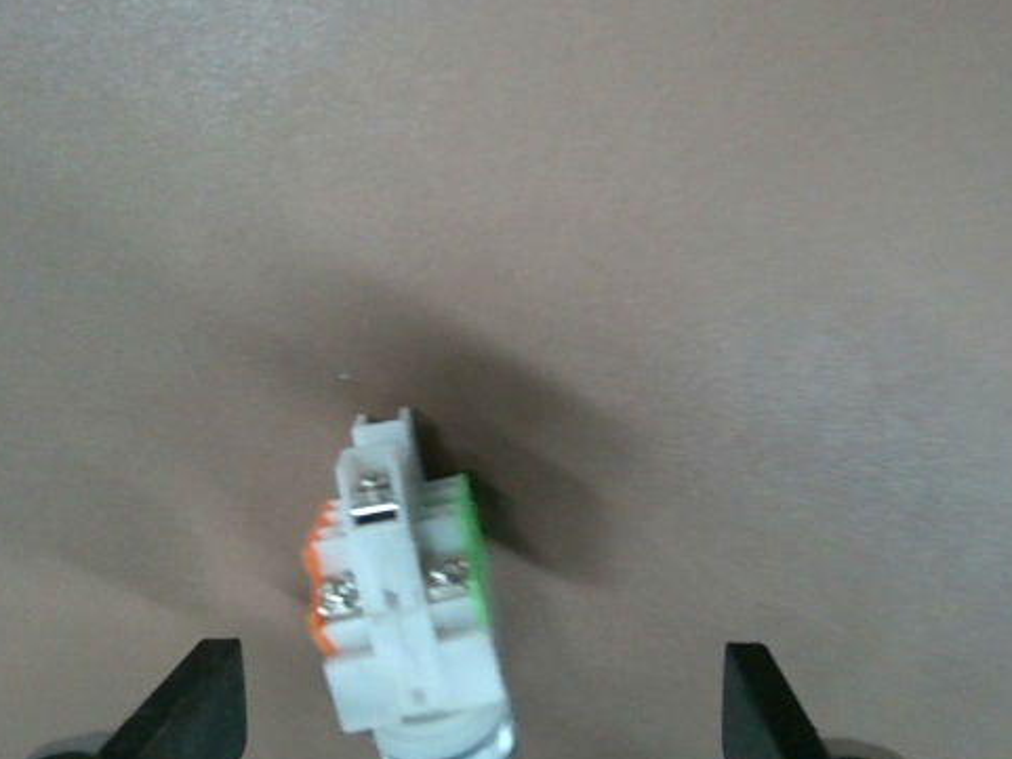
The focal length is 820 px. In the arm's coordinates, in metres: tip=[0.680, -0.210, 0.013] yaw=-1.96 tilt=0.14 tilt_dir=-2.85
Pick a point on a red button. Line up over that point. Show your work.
Red button: pixel (409, 642)
Going straight down, the gripper lands at: (483, 687)
Gap right in the image ≈ -0.013 m
Gap up in the image ≈ 0.021 m
Image right, in the arm's axes = (cos(yaw), sin(yaw)) = (cos(-1.96), sin(-1.96)) = (-0.379, -0.925)
Image up, in the arm's axes = (-sin(yaw), cos(yaw)) = (0.925, -0.379)
Move = gap right × image right + gap up × image up = -0.013 × (-0.379, -0.925) + 0.021 × (0.925, -0.379) = (0.024, 0.004) m
New position = tip + move = (0.680, -0.210) + (0.024, 0.004) = (0.704, -0.206) m
Length of the move = √(0.024² + 0.004²) = 0.024 m
Lined up already (within 0.02 m)? 0.024 ≥ 0.02, so no
